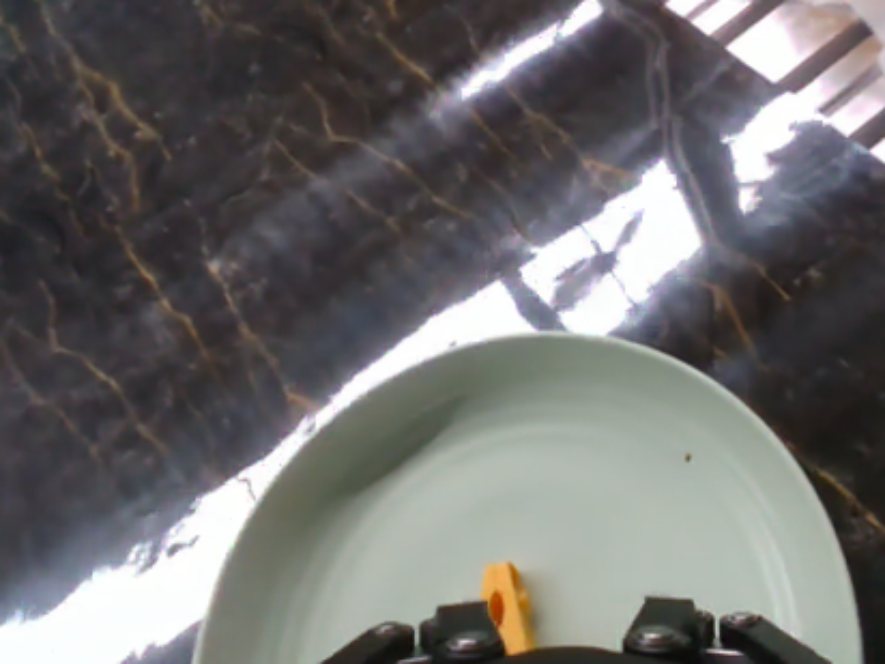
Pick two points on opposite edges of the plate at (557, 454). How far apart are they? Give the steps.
True size ≈ 18.3 cm
Opposite edges: (231, 551), (815, 492)
Size in pixels = √((815 − 231)² + (551 − 492)²) = 587 px
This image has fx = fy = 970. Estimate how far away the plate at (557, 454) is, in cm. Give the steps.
Distance from the camera = focal length × true size ÷ size in pixels = 970 × 18.3 ÷ 587 = 30.2 cm
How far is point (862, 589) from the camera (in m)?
0.285
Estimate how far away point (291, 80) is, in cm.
45.4
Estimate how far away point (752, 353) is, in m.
0.328
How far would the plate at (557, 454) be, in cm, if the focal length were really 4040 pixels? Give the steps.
Distance from the camera = focal length × true size ÷ size in pixels = 4040 × 18.3 ÷ 587 = 125.9 cm
